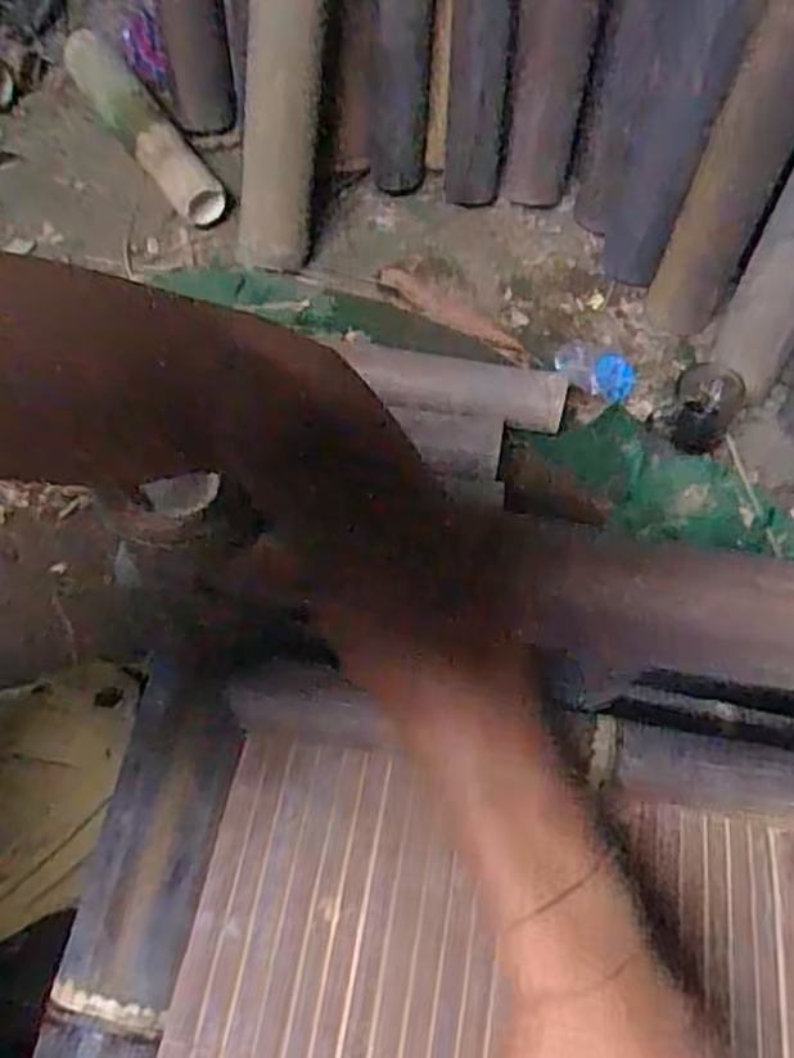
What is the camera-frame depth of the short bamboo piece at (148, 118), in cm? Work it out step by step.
Edge pixels: (69, 34), (217, 223)
True size across the line of sight ≈ 31.0 cm
Size in pixels = √((217 - 69)² + (223 - 34)²) = 240 px
Focal length ≈ 820 px
Distance = focal length × true size / size in pixels = 820 × 31.0 / 240 = 105.9 cm
